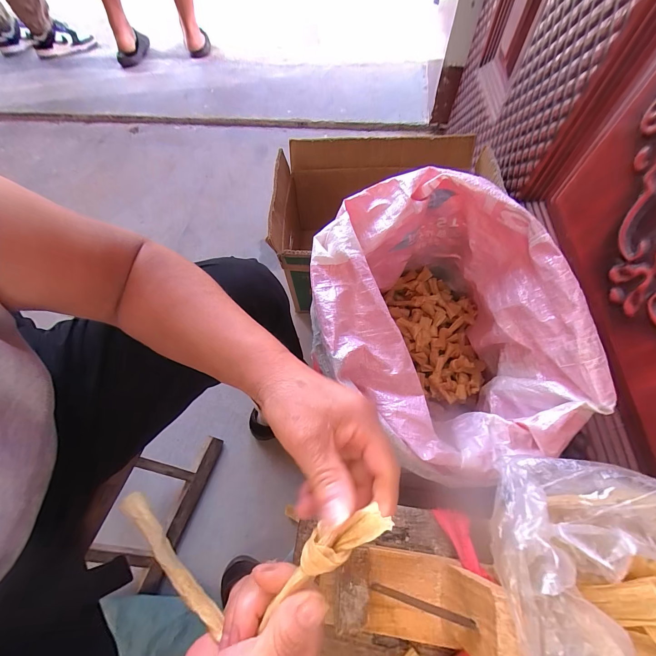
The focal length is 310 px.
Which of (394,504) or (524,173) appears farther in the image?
(524,173)

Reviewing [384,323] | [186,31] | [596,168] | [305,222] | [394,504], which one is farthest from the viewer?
[186,31]

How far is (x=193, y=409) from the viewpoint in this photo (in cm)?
73.5

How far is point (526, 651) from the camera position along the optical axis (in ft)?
0.591

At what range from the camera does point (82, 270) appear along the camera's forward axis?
0.820 ft

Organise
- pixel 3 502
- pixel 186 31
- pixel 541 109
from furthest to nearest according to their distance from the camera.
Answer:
pixel 186 31, pixel 541 109, pixel 3 502

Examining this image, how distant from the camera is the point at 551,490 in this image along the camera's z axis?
0.747 ft

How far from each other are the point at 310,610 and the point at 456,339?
467mm

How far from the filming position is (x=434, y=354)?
0.545m

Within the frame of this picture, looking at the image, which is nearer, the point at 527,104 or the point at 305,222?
the point at 527,104

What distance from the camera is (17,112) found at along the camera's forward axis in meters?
1.325

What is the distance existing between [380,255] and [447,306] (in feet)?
0.672

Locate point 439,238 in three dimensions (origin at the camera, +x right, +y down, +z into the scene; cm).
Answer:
(18.2, -14.5, 51.0)

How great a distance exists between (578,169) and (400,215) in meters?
0.306

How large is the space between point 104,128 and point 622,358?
5.756ft

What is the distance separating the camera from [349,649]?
27.2cm

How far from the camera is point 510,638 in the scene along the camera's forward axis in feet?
0.601

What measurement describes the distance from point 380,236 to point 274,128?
100.7cm

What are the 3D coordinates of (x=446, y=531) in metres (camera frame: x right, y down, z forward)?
(0.115, 0.197, 0.302)

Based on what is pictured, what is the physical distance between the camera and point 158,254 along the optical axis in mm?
290

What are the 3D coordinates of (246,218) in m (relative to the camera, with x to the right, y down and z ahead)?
(-0.267, -0.356, 1.022)

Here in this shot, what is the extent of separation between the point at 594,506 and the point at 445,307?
1.279ft

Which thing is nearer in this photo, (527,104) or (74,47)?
(527,104)
